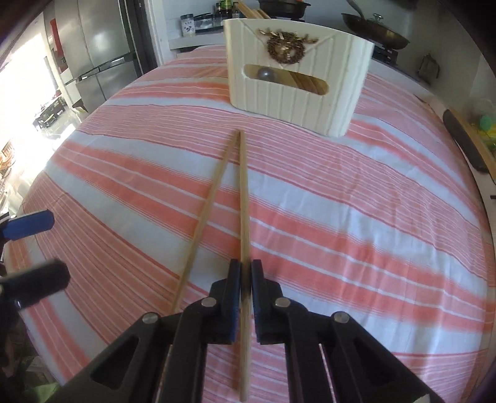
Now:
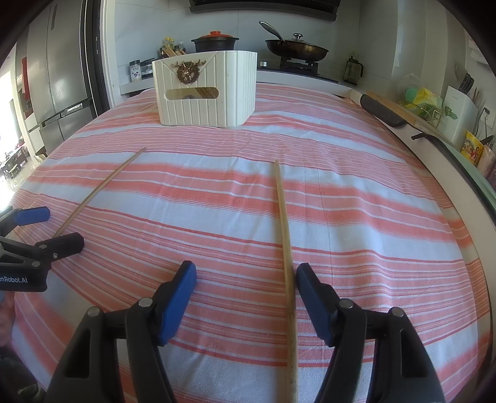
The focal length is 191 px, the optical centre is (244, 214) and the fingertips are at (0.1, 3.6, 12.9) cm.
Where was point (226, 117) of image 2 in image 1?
[330, 123]
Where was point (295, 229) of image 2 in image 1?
[389, 330]
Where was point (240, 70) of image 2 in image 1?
[363, 68]
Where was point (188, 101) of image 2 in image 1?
[278, 87]
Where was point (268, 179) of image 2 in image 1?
[380, 256]
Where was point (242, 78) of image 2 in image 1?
[362, 78]
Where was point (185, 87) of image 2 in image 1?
[277, 67]
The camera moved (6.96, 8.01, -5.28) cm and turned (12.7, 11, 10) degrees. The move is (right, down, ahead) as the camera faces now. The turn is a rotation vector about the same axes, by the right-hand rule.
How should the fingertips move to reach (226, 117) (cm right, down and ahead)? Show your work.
Match in image 1: (330, 123)
Lens distortion: large, but it has little effect on this depth
With the camera's turn undone = (330, 123) rotated by (-12.7, -11, -10) degrees = (273, 165)
Parallax in y = 165 − 117 = 48 px
Pixels from centre = 165 − 214 = -49 px
Depth = (focal length × move down − pixels from centre × move ahead) / parallax = (191 × 8.01 − (-49) × (-5.28)) / 48 = (1529.91 − 258.72) / 48 = 1271.19 / 48 = 26.5 cm
Right of the camera ≈ -2.8 cm
Down from the camera ≈ -14.9 cm
From the fingertips = (right, down, depth) − fingertips = (-2.8, -14.9, 26.5) − (0.1, 3.6, 12.9) = (-2.9, -18.5, 13.6) cm
Between the fingers? no
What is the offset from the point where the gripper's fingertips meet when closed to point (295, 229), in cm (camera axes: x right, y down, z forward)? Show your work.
Match in image 1: (389, 330)
Lens distortion: too large to triangulate
Estimated depth ≈ 14.7 cm
Right of the camera = (x − centre x) × depth / focal length = (295 − 244) × 14.7 / 191 = 3.9 cm
Down from the camera = (y − centre y) × depth / focal length = (229 − 214) × 14.7 / 191 = 1.2 cm
From the fingertips = (right, down, depth) − fingertips = (3.9, 1.2, 14.7) − (0.1, 3.6, 12.9) = (3.8, -2.4, 1.8) cm
Between the fingers? no
